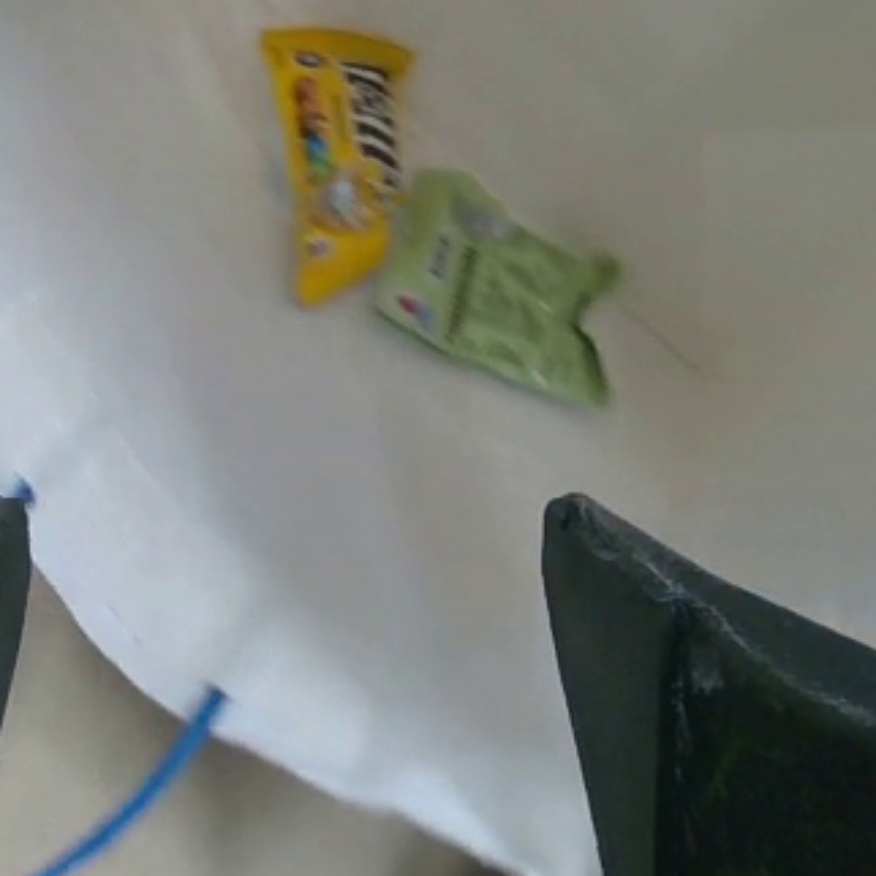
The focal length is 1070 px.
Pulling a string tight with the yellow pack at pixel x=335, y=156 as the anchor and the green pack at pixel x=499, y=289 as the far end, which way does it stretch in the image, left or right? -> right
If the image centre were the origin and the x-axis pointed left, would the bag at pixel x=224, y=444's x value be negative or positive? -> positive
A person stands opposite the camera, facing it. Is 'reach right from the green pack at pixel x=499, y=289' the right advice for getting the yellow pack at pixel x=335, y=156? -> yes
